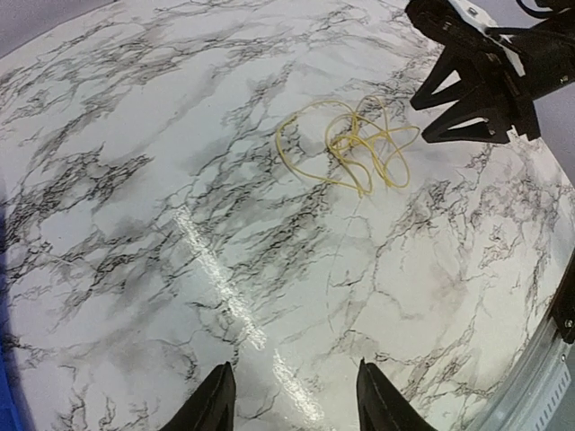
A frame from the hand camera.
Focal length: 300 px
The depth at the spot at column 447, row 327 is 24.6 centimetres.
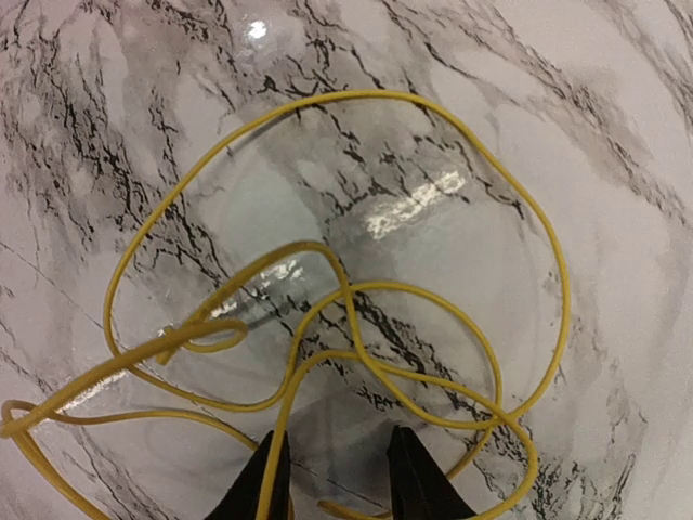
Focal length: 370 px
The depth at the spot at column 360, row 387 is 9.5 centimetres.
